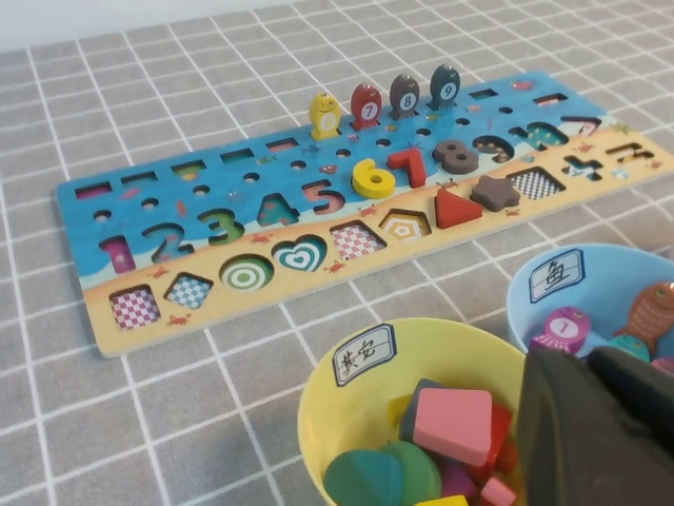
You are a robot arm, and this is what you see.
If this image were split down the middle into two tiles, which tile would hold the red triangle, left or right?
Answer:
right
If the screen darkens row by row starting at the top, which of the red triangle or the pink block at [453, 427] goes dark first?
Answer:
the red triangle
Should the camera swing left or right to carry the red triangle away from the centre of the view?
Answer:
left
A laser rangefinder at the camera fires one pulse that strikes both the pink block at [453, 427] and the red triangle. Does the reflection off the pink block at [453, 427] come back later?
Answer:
no
